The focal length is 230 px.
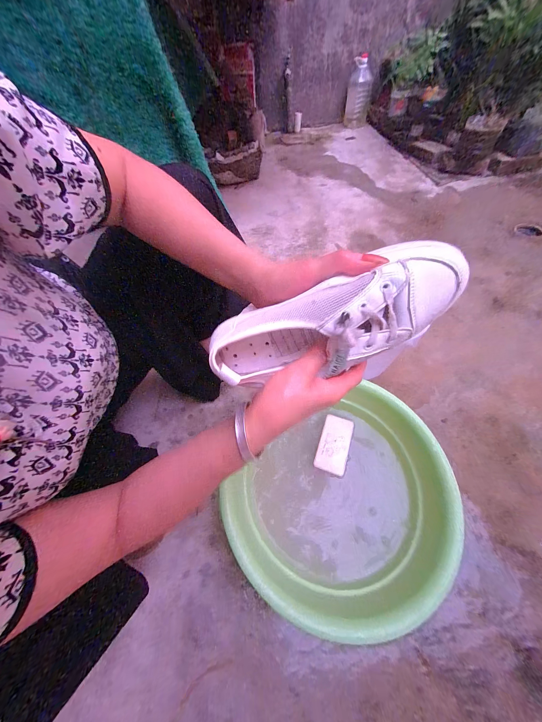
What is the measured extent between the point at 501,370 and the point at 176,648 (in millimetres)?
941

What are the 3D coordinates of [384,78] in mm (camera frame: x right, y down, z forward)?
(774, -1934, 1580)

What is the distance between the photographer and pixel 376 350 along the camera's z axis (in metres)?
0.20

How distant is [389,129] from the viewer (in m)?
1.66

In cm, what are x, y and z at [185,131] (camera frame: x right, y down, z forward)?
(-27.4, -74.1, 74.5)

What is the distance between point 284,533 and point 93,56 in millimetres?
1262

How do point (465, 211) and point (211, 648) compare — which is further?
point (465, 211)

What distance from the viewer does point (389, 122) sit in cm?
162.5

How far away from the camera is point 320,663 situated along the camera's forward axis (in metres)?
0.36

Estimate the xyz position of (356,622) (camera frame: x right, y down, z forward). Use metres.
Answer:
(0.108, 0.333, 0.294)

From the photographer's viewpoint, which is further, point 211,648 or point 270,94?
point 270,94

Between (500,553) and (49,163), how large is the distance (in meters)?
0.80

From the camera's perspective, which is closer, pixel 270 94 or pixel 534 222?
pixel 534 222

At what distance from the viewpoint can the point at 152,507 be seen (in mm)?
244

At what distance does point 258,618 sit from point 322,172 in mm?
1966

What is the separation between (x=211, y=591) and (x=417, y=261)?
0.58m

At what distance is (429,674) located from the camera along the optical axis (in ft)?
1.15

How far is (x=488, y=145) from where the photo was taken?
1.21 m

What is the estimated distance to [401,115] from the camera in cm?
154.9

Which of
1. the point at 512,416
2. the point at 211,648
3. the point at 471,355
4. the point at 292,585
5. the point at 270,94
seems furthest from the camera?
the point at 270,94

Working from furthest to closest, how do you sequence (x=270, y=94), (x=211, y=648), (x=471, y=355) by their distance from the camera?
(x=270, y=94), (x=471, y=355), (x=211, y=648)

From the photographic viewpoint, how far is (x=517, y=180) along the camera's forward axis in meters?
1.25

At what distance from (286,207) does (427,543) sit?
1.50 meters
